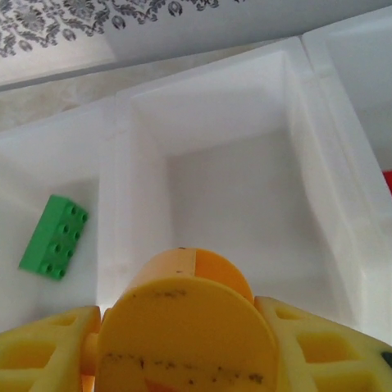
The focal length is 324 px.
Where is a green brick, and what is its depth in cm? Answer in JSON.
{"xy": [54, 236], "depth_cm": 24.8}
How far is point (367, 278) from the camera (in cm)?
13.1
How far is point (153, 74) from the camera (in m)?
0.33
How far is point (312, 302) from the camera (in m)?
0.20
